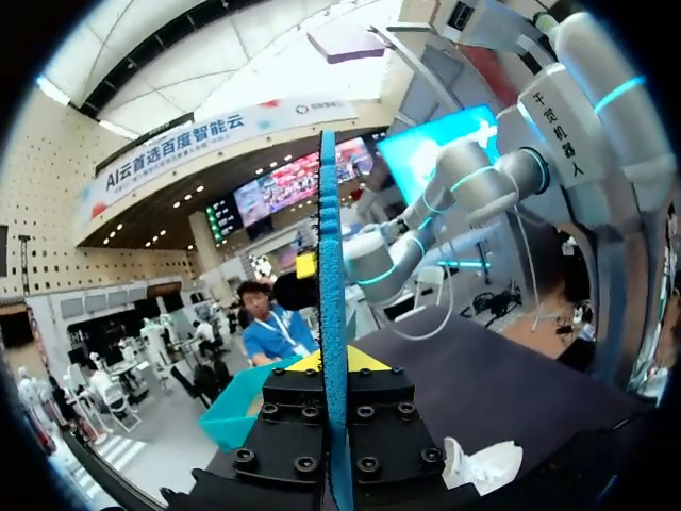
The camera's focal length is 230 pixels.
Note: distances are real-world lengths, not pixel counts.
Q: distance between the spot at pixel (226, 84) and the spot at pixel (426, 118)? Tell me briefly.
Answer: It's about 4.90 m.
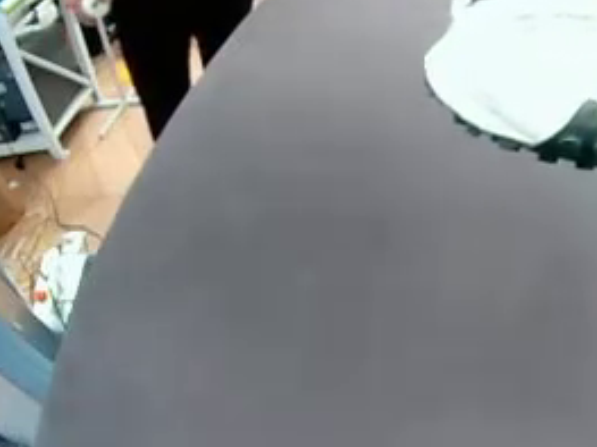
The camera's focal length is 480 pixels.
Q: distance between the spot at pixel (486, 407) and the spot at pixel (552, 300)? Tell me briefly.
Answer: It's about 0.13 m.
